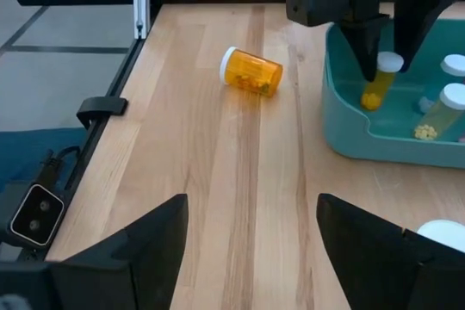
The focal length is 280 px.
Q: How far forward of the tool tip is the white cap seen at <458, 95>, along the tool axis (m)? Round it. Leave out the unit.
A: 0.15
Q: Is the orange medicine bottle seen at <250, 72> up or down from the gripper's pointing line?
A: up
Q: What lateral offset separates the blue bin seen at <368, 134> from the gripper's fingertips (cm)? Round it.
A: right: 11
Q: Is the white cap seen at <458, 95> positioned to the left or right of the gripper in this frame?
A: right
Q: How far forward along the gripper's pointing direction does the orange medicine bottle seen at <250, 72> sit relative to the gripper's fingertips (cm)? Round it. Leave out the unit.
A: 25
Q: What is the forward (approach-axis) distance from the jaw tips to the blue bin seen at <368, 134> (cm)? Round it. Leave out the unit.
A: 13
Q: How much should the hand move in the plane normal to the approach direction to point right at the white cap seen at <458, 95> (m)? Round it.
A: right: 0.19; up: 0.02
